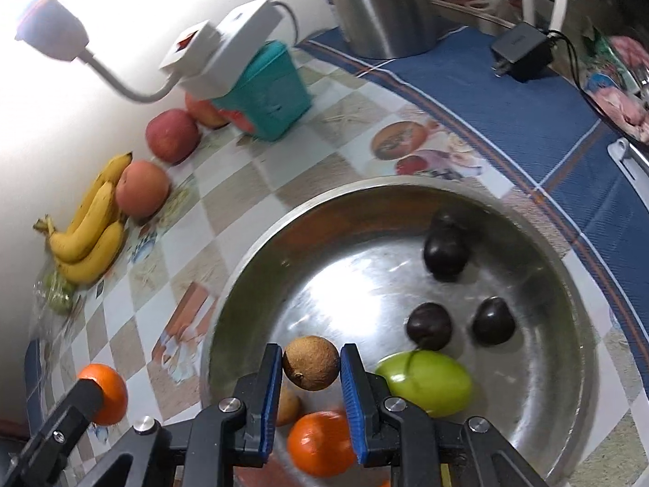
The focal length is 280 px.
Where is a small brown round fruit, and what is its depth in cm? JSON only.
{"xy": [310, 358], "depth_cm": 11.3}
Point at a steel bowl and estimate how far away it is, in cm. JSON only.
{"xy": [340, 272], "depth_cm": 18.9}
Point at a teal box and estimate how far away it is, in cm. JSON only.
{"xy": [269, 96], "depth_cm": 21.5}
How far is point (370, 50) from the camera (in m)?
0.247
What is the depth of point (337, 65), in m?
0.272
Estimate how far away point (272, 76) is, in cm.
20.3
